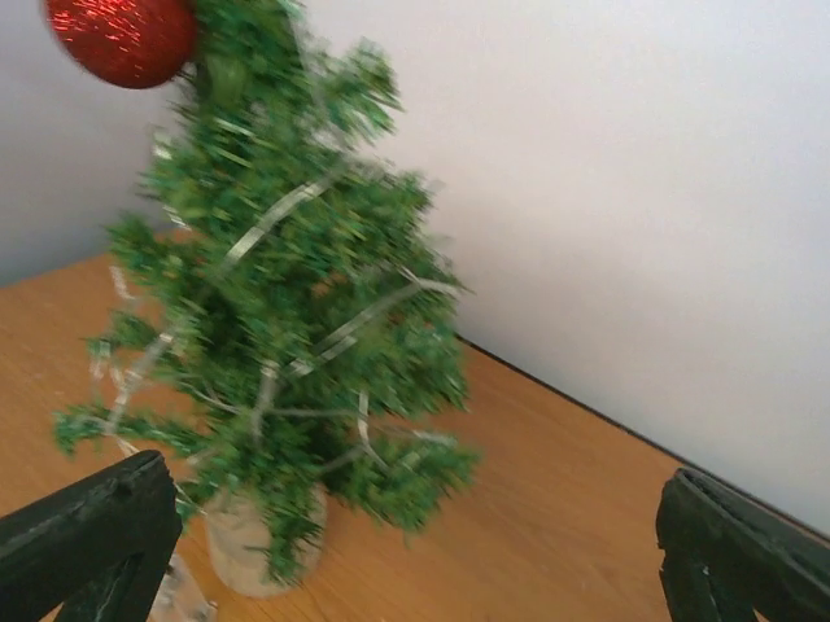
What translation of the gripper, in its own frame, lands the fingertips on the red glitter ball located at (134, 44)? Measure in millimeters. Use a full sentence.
Go 93 mm to the left, 74 mm up and 110 mm forward.
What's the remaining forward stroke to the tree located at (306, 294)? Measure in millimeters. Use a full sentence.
The tree located at (306, 294) lies ahead of the gripper tips, along the gripper axis, by 145 mm.
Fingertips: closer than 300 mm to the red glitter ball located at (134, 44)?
Yes.
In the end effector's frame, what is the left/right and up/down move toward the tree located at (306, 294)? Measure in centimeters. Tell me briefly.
Shift 5.4 cm to the left and 3.2 cm down.
